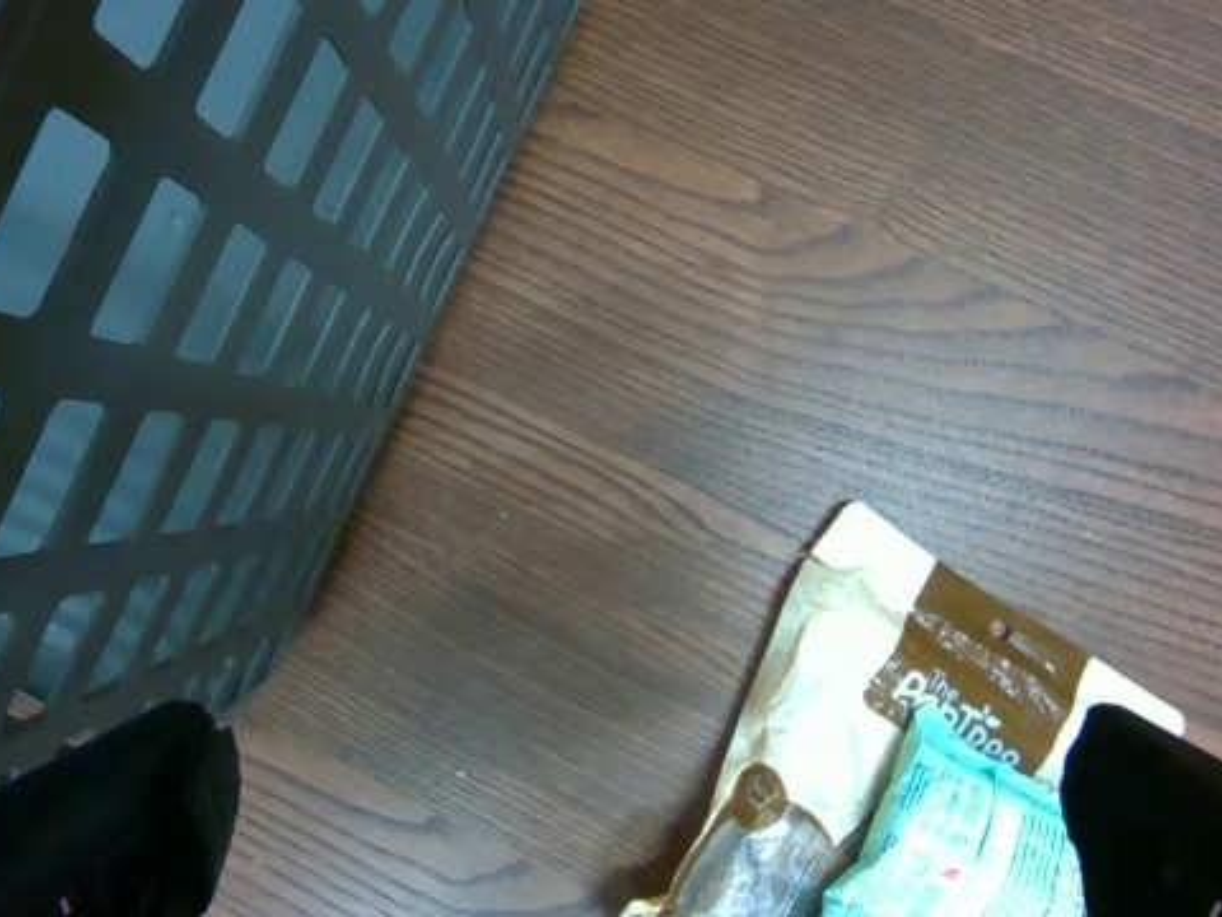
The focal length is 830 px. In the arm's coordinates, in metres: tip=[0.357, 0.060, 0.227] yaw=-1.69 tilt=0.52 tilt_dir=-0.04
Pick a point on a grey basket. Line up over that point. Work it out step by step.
Grey basket: at (156, 115)
Where the gripper would land: (643, 582)
Offset right in the image ≈ -0.062 m
Offset up in the image ≈ 0.080 m
Image right, in the arm's axes = (cos(yaw), sin(yaw)) = (cos(-1.69), sin(-1.69)) = (-0.119, -0.993)
Image up, in the arm's axes = (-sin(yaw), cos(yaw)) = (0.993, -0.119)
Move = offset right × image right + offset up × image up = -0.062 × (-0.119, -0.993) + 0.080 × (0.993, -0.119) = (0.087, 0.052) m
Target = tip + move = (0.357, 0.060) + (0.087, 0.052) = (0.444, 0.112) m
Length of the move = √(0.087² + 0.052²) = 0.101 m
Lined up already (within 0.02 m)? 0.101 ≥ 0.02, so no
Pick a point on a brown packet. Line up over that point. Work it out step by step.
Brown packet: at (899, 640)
Where the gripper would land: (643, 582)
Offset right in the image ≈ 0.097 m
Offset up in the image ≈ -0.020 m
Image right, in the arm's axes = (cos(yaw), sin(yaw)) = (cos(-1.69), sin(-1.69)) = (-0.119, -0.993)
Image up, in the arm's axes = (-sin(yaw), cos(yaw)) = (0.993, -0.119)
Move = offset right × image right + offset up × image up = 0.097 × (-0.119, -0.993) + (-0.020) × (0.993, -0.119) = (-0.031, -0.094) m
Target = tip + move = (0.357, 0.060) + (-0.031, -0.094) = (0.326, -0.034) m
Length of the move = √((-0.031)² + (-0.094)²) = 0.099 m
Lined up already (within 0.02 m)? 0.099 ≥ 0.02, so no
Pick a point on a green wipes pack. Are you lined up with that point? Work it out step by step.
Green wipes pack: at (966, 852)
Where the gripper would land: (643, 582)
Offset right in the image ≈ 0.110 m
Offset up in the image ≈ -0.087 m
Image right, in the arm's axes = (cos(yaw), sin(yaw)) = (cos(-1.69), sin(-1.69)) = (-0.119, -0.993)
Image up, in the arm's axes = (-sin(yaw), cos(yaw)) = (0.993, -0.119)
Move = offset right × image right + offset up × image up = 0.110 × (-0.119, -0.993) + (-0.087) × (0.993, -0.119) = (-0.099, -0.099) m
Target = tip + move = (0.357, 0.060) + (-0.099, -0.099) = (0.258, -0.039) m
Length of the move = √((-0.099)² + (-0.099)²) = 0.140 m
Lined up (within 0.02 m)? 0.140 ≥ 0.02, so no
